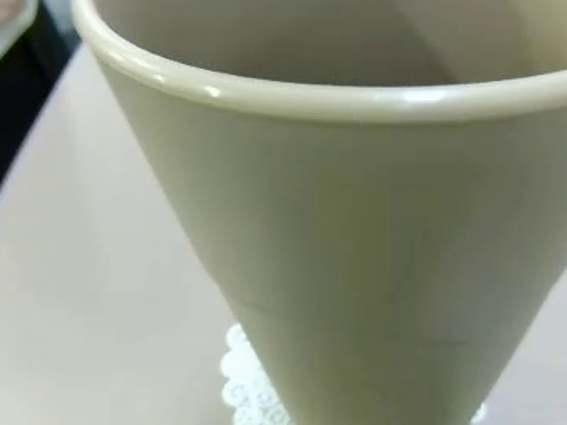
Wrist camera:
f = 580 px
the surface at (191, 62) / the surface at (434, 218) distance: 6.3 cm.
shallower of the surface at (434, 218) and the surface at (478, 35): The surface at (434, 218).
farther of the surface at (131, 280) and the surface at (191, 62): The surface at (131, 280).
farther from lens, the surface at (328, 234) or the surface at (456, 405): The surface at (456, 405).
